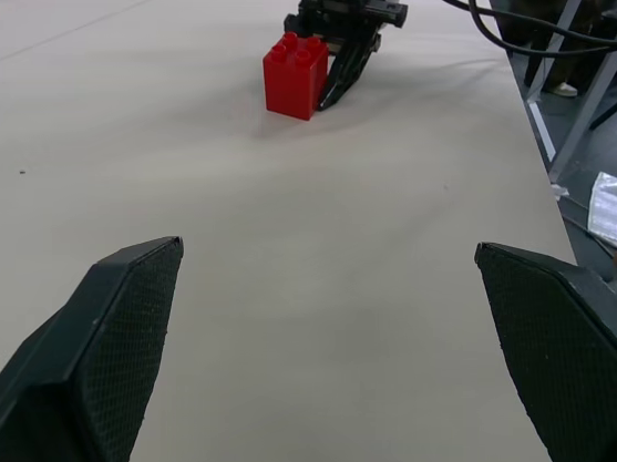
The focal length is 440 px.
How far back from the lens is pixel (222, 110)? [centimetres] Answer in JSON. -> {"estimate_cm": 29.5}
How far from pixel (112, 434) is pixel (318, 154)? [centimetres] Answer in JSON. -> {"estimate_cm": 21.2}
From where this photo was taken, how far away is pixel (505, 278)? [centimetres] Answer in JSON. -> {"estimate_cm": 9.1}
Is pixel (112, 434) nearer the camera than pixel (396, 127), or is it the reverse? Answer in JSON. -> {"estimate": "pixel (112, 434)"}
